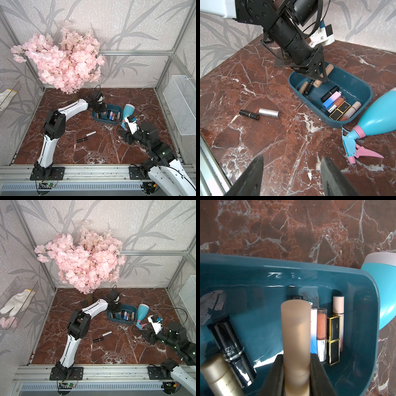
The side-to-side move that centers the gripper on the blue spray bottle at x=389, y=112 is 232 millimetres to the right.
Seen from the camera, the blue spray bottle at x=389, y=112 lies at a depth of 262 millimetres.
From the viewpoint of this photo, the silver lipstick at x=269, y=113 is 383 millimetres away.
From the end effector fingertips to the storage box at x=354, y=82 it is 343 millimetres.
Depth-wise, along the approach, the black lipstick at x=249, y=114 lies in front of the fingers by 266 millimetres.
The sideways correction needed to align the end effector with the silver lipstick at x=269, y=113 is 77 millimetres to the left.
With respect to the gripper tips, the lateral displacement of the black lipstick at x=249, y=114 is 152 millimetres to the left.
